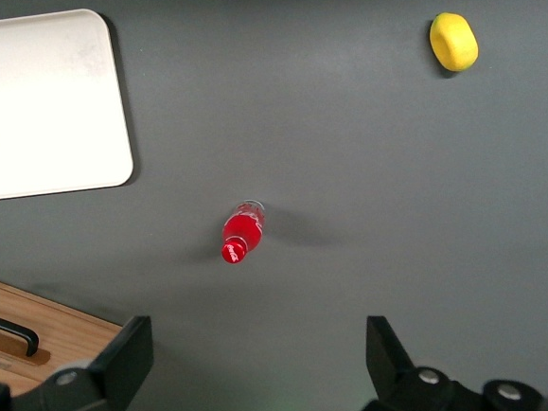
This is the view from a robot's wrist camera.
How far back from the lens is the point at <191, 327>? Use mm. 653 millimetres from the camera.
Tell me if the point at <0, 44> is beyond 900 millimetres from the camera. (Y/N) N
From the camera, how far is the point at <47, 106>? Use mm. I'd say 582 millimetres.
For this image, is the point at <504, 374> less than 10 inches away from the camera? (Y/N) N
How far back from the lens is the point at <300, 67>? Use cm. Its depth is about 55.7 centimetres.
